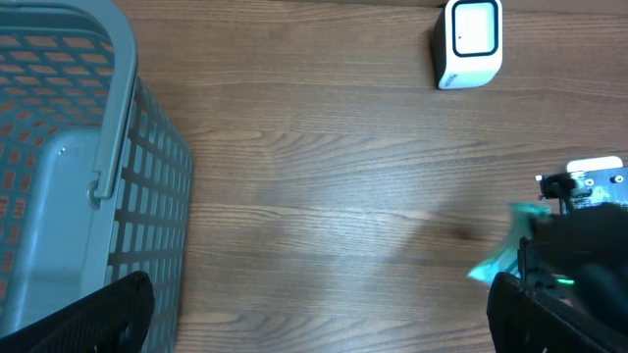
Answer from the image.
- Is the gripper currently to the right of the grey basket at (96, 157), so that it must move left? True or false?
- True.
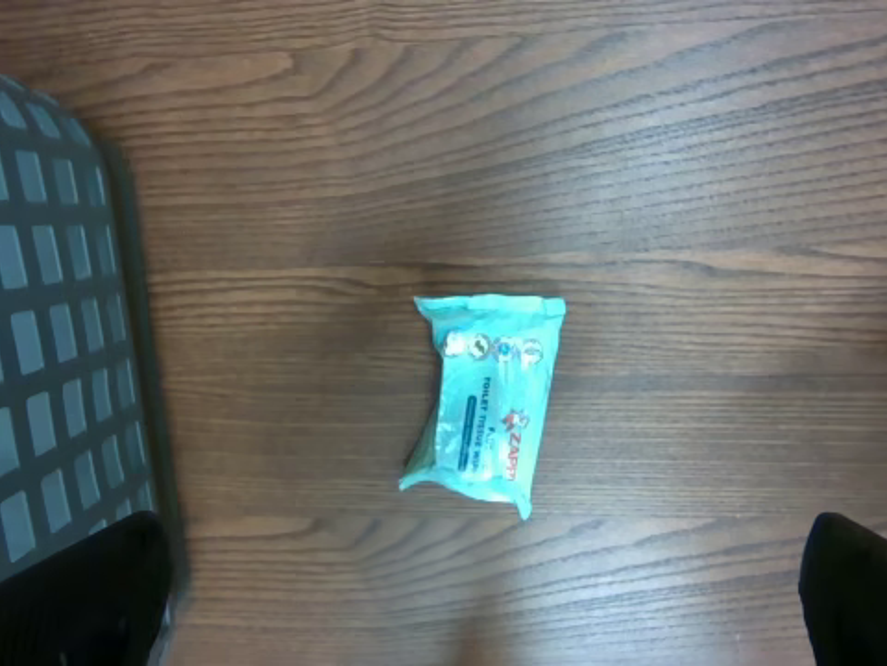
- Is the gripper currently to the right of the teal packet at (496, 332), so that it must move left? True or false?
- False.
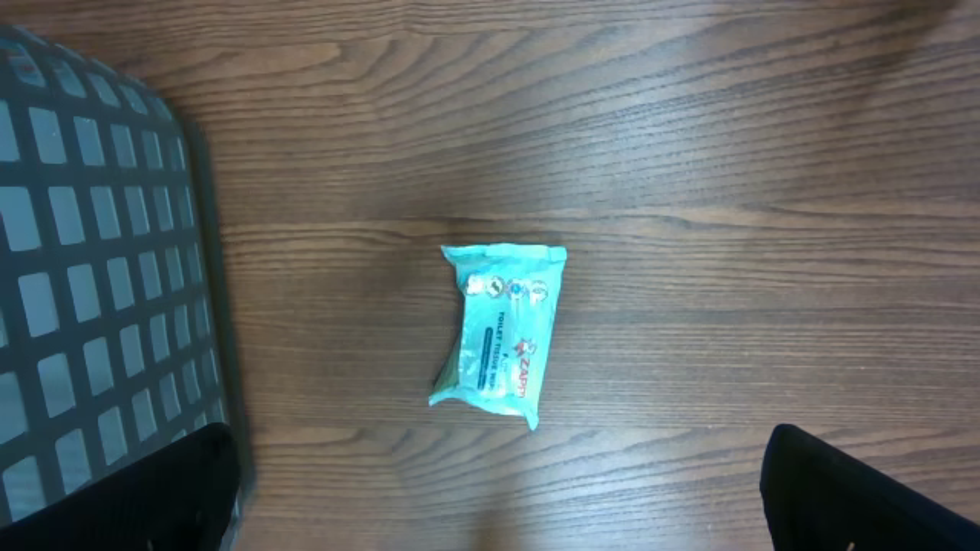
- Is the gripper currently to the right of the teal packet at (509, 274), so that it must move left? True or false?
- False.
